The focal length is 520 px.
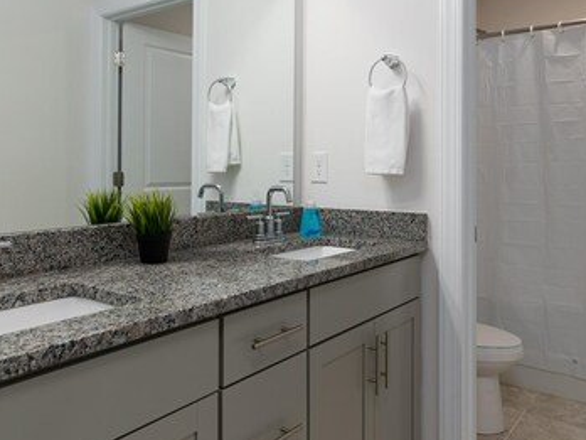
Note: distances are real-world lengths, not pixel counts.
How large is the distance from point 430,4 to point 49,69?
1263 millimetres

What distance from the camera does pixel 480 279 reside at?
9.77 ft

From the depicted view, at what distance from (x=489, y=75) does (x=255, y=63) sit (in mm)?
1503

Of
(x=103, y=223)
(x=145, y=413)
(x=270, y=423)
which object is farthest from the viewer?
(x=103, y=223)

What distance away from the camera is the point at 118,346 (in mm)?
917

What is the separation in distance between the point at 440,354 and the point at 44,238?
1329 mm

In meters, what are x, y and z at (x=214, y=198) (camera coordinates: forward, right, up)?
(1.96, -0.29, 0.09)

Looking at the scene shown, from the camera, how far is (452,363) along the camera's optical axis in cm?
185

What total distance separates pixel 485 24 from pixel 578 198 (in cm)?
137

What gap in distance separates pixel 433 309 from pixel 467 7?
1058 millimetres

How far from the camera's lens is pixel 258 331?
1.21m

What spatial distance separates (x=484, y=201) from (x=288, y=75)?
4.72ft

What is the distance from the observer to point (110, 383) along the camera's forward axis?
91 centimetres

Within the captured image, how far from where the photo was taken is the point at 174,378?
3.35 feet

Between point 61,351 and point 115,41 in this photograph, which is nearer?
point 61,351

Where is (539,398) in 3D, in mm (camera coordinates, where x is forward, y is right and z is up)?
(2727, 1263, -903)

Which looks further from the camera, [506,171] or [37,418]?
[506,171]

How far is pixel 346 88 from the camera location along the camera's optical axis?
2.06m

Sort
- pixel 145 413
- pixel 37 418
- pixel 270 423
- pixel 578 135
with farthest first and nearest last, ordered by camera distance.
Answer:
1. pixel 578 135
2. pixel 270 423
3. pixel 145 413
4. pixel 37 418

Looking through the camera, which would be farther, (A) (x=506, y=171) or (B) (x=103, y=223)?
(A) (x=506, y=171)

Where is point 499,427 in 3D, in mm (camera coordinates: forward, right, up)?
(2365, 911, -904)

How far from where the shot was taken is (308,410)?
54.0 inches

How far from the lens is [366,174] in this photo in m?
2.03
